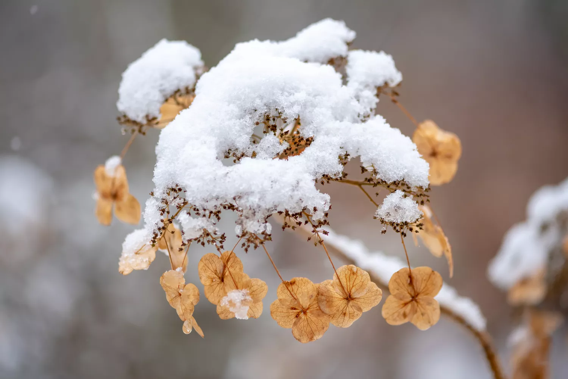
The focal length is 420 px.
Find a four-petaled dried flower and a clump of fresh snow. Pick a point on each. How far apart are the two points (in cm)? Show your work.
Four-petaled dried flower: pixel (434, 237), depth ≈ 20.2 cm
Clump of fresh snow: pixel (288, 98), depth ≈ 17.5 cm
Offset across the image ≈ 9.5 cm
Depth offset = 20.2 − 17.5 = 2.7 cm
Straight-line distance = √(offset across the image² + depth offset²) = √(9.5² + 2.7²) = 9.9 cm
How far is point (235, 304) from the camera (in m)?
0.170
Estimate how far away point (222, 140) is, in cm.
17.3
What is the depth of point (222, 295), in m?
0.175
